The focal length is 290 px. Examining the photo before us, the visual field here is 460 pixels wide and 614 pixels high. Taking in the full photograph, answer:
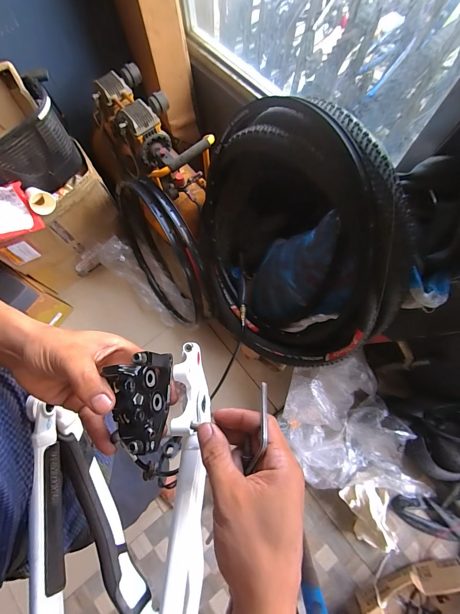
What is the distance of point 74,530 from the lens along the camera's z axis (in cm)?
41.5

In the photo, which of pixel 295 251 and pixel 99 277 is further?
pixel 99 277

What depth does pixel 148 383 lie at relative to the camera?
0.256m

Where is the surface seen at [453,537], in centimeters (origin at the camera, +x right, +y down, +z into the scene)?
(83.7, 86.5, 110.4)

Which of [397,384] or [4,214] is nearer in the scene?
[4,214]

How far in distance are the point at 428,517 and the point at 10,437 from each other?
1.425m

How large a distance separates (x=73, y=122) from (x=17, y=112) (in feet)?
1.262

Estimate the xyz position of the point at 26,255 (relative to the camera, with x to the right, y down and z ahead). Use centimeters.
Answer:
(-73.5, -18.6, 106.5)

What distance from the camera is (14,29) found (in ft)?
3.042

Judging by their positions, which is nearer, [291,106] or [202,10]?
[291,106]

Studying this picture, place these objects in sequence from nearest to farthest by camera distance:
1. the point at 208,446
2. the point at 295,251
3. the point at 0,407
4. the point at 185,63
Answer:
the point at 208,446
the point at 0,407
the point at 295,251
the point at 185,63

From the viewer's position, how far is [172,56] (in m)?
1.021

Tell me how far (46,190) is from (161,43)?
62.0cm

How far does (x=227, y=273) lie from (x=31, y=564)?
899 millimetres

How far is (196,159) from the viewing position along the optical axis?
123.0 centimetres

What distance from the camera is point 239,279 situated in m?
1.079

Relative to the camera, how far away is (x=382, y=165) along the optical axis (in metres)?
0.550

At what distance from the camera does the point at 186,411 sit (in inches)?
11.47

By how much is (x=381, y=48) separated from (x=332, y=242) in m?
1.254

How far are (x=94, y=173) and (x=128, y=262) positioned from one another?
0.412 m

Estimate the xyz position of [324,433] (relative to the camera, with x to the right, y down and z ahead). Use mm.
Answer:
(379, 504, 1177)

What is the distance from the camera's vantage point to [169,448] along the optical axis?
25.72 inches

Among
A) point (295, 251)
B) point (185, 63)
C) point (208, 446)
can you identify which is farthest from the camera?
point (185, 63)
